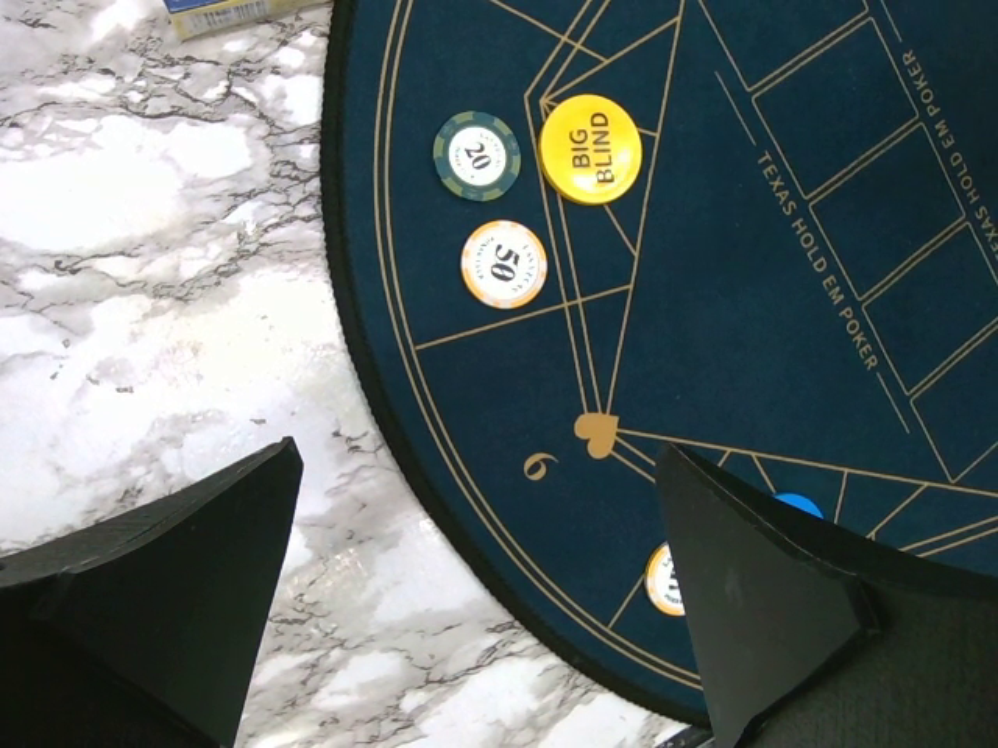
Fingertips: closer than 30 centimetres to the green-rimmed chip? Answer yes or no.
yes

